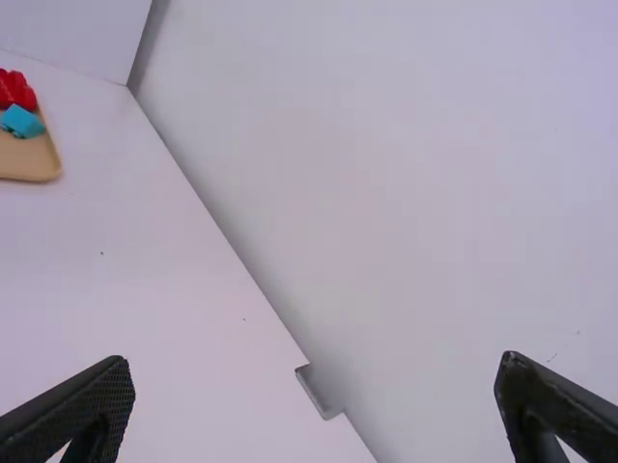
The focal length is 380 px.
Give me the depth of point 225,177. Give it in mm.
607 mm
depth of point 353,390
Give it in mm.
435 mm
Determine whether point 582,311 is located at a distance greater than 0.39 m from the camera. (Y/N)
N
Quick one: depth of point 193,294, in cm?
43.8 cm
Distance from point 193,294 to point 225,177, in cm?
23.5 cm
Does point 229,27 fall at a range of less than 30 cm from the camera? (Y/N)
N
